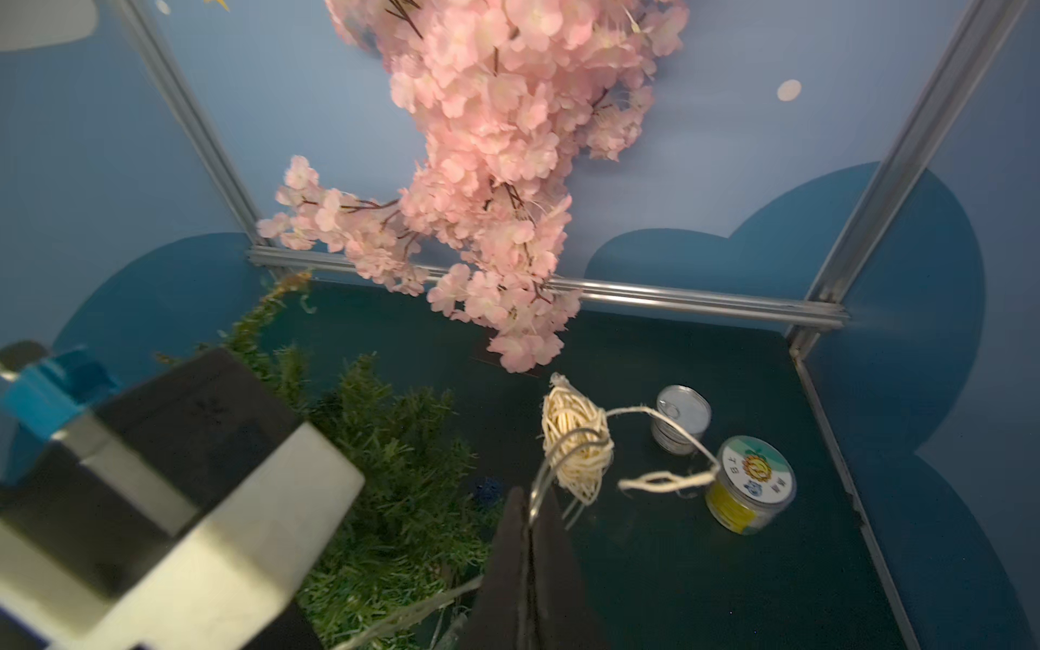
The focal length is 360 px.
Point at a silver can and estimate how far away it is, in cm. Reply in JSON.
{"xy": [682, 416], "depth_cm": 54.8}
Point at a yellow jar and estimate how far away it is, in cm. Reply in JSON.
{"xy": [747, 484], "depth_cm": 44.5}
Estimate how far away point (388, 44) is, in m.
0.382
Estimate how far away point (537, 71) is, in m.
0.300
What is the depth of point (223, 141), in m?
0.780
